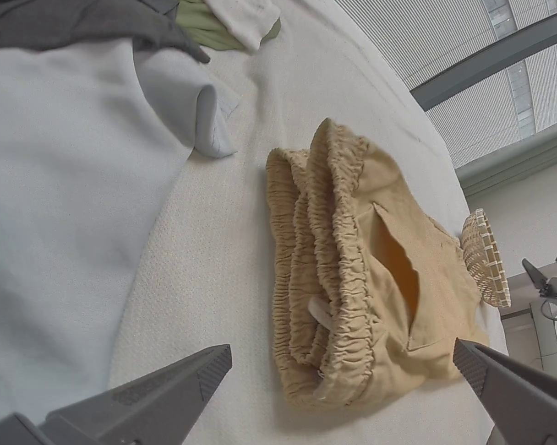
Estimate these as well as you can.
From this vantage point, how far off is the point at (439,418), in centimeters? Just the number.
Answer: 18.0
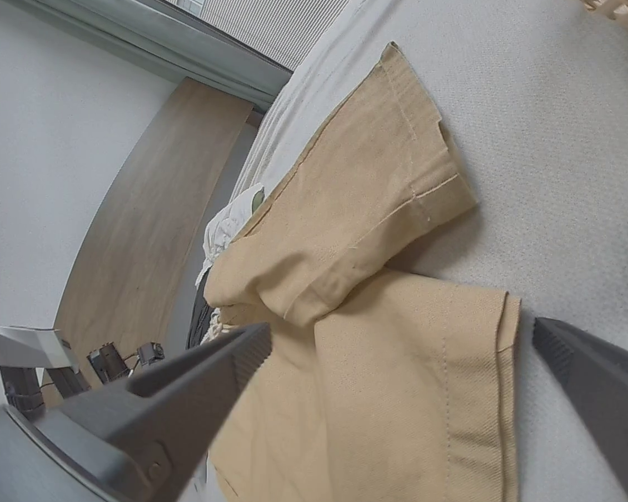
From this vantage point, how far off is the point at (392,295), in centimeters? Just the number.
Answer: 11.9
